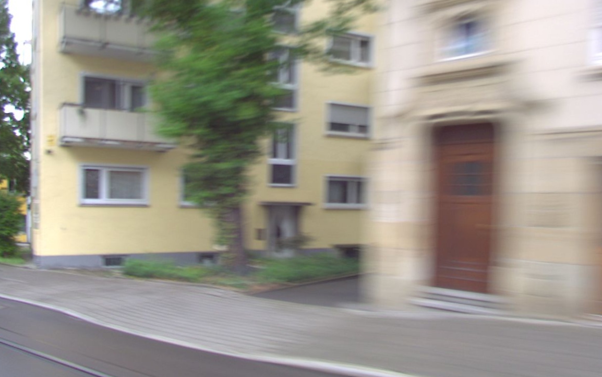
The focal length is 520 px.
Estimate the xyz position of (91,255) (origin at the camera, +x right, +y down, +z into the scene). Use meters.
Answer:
(-7.02, 2.15, 16.90)

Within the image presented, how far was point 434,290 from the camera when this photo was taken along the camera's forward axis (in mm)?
8572

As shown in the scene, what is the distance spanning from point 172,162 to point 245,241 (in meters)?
7.15

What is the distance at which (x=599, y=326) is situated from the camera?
6.90 metres

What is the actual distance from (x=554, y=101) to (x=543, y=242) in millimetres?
1840

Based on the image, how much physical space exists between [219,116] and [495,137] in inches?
224

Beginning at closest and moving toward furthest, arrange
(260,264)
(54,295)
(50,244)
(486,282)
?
1. (486,282)
2. (54,295)
3. (260,264)
4. (50,244)

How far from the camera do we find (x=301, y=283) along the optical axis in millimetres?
12639

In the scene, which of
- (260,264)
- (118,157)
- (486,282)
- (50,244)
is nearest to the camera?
(486,282)

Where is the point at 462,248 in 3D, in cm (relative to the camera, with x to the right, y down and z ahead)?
(255, 94, 842)

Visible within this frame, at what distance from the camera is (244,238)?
12346 mm

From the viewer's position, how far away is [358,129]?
78.8 ft

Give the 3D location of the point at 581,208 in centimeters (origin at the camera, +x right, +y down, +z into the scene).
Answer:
(359, 26, 692)

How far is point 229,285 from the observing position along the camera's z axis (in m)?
11.6

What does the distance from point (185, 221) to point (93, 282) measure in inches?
206

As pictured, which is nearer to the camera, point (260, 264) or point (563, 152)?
point (563, 152)

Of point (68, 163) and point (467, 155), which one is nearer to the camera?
point (467, 155)

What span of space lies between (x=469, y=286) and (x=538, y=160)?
2.17 metres

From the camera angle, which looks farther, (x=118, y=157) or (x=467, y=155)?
(x=118, y=157)

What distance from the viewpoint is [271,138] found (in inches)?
462

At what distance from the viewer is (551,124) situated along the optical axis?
23.8 ft

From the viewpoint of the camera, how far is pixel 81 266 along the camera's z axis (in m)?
16.7

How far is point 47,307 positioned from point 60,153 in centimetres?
828
